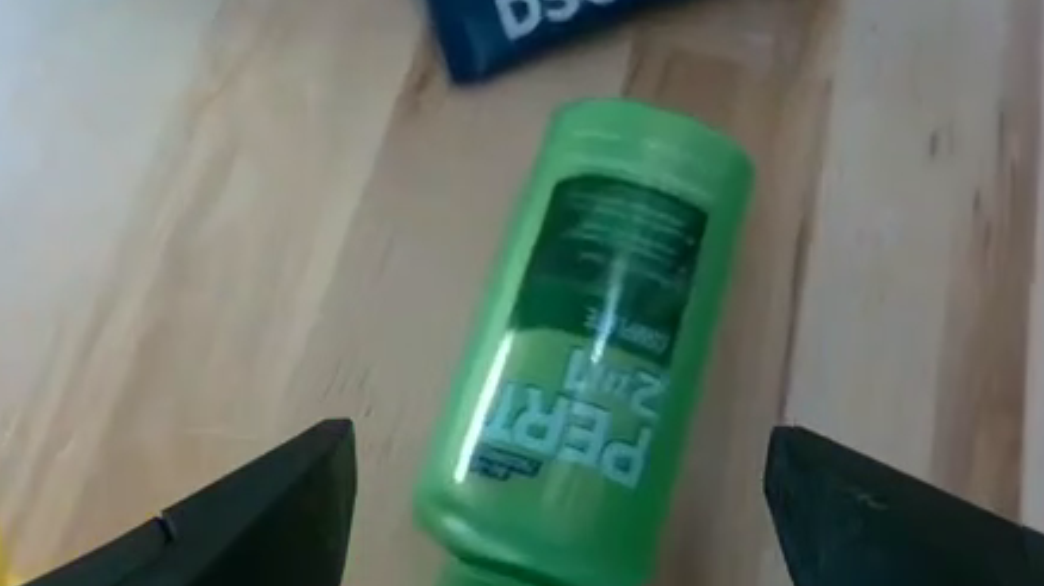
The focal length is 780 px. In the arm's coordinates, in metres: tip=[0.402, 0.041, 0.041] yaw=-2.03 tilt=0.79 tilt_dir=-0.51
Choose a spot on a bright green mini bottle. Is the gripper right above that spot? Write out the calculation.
Bright green mini bottle: pixel (587, 379)
Where the gripper would land: (561, 480)
Error right in the image ~ 0.005 m
Error up in the image ~ 0.016 m
Image right, in the arm's axes = (cos(yaw), sin(yaw)) = (cos(-2.03), sin(-2.03)) = (-0.443, -0.896)
Image up, in the arm's axes = (-sin(yaw), cos(yaw)) = (0.896, -0.443)
Move = error right * image right + error up * image up = 0.005 * (-0.443, -0.896) + 0.016 * (0.896, -0.443) = (0.012, -0.012) m
New position = tip + move = (0.402, 0.041) + (0.012, -0.012) = (0.414, 0.029) m
Distance to move = sqrt(0.012**2 + (-0.012)**2) = 0.017 m
Lined up (within 0.02 m)? 0.017 < 0.02, so yes
